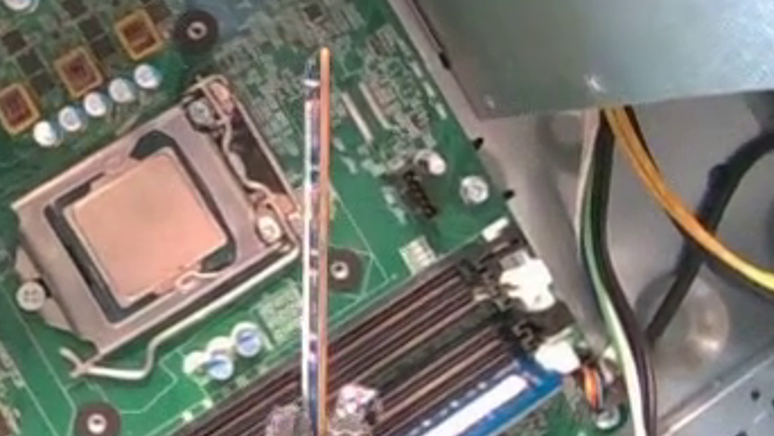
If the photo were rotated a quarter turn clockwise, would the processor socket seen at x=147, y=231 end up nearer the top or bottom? top
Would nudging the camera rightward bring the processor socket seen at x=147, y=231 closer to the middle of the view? no
